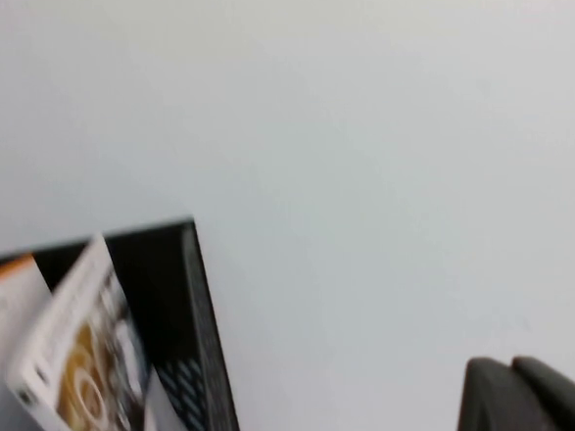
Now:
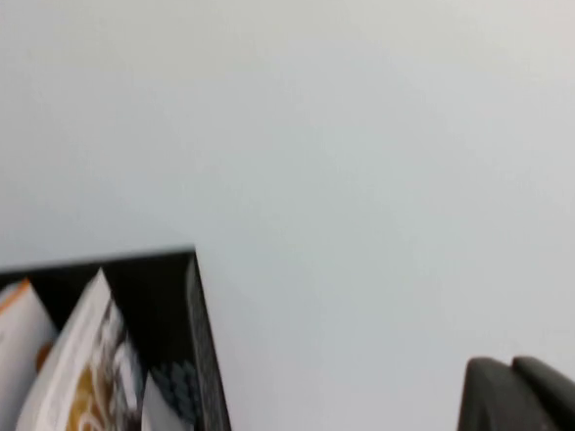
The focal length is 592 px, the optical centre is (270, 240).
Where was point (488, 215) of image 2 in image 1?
[477, 167]
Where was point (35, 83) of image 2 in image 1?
[41, 61]
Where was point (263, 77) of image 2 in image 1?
[250, 44]
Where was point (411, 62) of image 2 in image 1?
[389, 21]
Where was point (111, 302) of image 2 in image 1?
[111, 272]
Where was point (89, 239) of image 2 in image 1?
[92, 212]
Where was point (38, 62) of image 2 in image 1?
[44, 41]
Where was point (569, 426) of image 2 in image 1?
on the gripper
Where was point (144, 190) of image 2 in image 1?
[143, 160]
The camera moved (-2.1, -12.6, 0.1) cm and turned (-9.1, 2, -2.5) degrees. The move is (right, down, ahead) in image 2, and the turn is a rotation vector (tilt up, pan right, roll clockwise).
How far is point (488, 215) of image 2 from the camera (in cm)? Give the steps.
In image 1: (477, 167)
Lens distortion: small
Without the rotation = (477, 167) rotated by (9.1, -2, 2.5) degrees = (465, 79)
Parallax in y = 79 - 215 = -136 px
Pixels from centre = 79 - 240 = -161 px
Depth = (focal length * move down - pixels from centre * move ahead) / parallax = (592 * (-12.6) - (-161) * 0.1) / (-136) = (-7459.2 - (-16.1)) / (-136) = -7443.1 / (-136) = 54.7 cm
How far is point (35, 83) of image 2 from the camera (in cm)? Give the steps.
In image 1: (41, 61)
Lens distortion: small
Without the rotation = (41, 61) rotated by (9.1, -2, 2.5) degrees = (12, -63)
Parallax in y = -63 - 83 = -146 px
Pixels from centre = -63 - 240 = -303 px
Depth = (focal length * move down - pixels from centre * move ahead) / parallax = (592 * (-12.6) - (-303) * 0.1) / (-146) = (-7459.2 - (-30.3)) / (-146) = -7428.9 / (-146) = 50.9 cm
